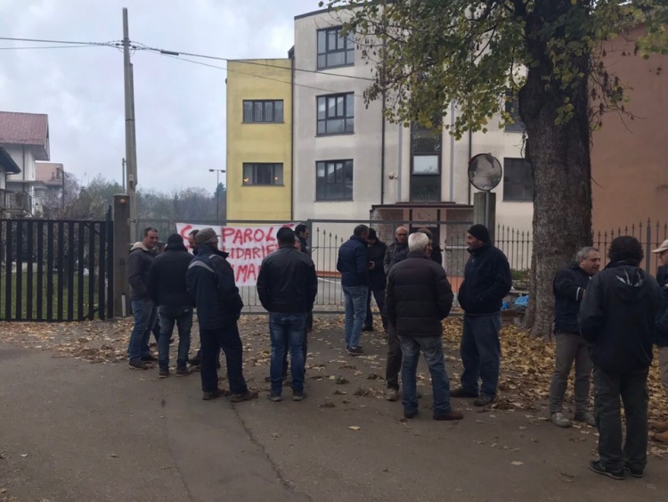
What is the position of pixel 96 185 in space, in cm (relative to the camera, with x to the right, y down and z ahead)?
(-2008, -558, 5291)

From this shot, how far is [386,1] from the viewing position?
435 inches

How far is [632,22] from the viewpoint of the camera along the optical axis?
10.3 m

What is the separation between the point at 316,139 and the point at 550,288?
2365 cm

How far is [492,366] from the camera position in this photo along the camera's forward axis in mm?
6848

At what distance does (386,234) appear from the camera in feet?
81.3

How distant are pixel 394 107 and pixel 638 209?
8.19m

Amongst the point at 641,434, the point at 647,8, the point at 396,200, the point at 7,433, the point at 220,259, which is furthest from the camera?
the point at 396,200

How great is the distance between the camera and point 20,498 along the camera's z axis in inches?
176

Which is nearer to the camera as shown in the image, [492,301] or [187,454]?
[187,454]

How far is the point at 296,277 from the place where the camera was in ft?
22.8

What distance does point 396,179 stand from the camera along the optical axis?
30.6 m

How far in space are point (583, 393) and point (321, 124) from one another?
27.7 metres

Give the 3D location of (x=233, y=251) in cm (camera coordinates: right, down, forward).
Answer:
(-197, 0, 1232)

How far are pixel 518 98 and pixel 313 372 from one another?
5902 mm

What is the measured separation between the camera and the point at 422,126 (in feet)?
41.1

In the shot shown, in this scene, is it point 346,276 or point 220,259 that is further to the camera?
point 346,276

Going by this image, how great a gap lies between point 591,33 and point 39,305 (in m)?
10.9

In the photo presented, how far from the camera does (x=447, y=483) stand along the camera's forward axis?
4805 millimetres

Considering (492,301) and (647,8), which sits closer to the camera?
(492,301)

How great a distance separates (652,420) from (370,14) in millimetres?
8084

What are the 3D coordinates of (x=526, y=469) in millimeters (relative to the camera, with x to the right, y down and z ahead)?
(1570, 1776, 5090)

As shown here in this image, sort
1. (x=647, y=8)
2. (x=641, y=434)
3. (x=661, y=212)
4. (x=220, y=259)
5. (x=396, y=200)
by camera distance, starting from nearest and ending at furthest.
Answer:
(x=641, y=434)
(x=220, y=259)
(x=647, y=8)
(x=661, y=212)
(x=396, y=200)
